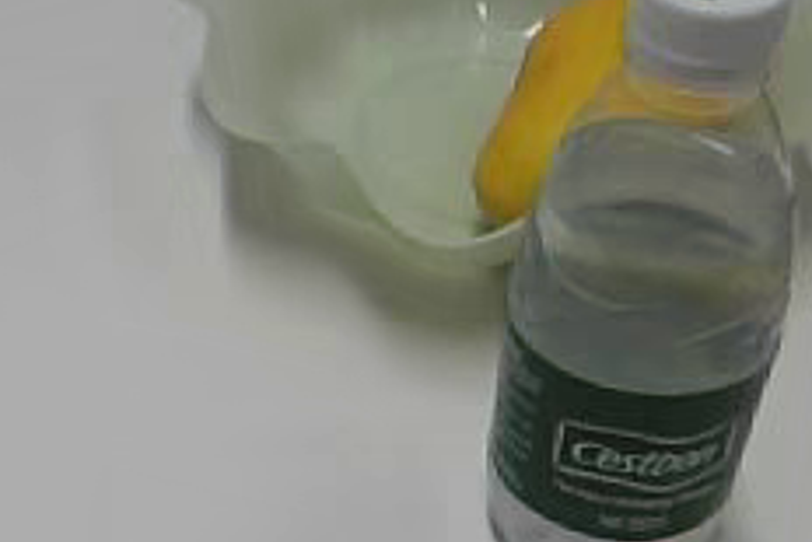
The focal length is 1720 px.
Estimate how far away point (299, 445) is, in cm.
47.3
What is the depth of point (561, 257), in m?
0.373
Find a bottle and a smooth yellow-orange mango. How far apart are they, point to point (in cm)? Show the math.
Bottle: pixel (659, 243), depth ≈ 36.1 cm
Smooth yellow-orange mango: pixel (572, 54), depth ≈ 52.6 cm
Difference in the image plane ≈ 7.5 cm
Depth difference = 52.6 - 36.1 = 16.5 cm
Straight-line distance = sqrt(difference in the image plane^2 + depth difference^2) = sqrt(7.5^2 + 16.5^2) = 18.1 cm
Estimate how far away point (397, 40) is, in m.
0.607
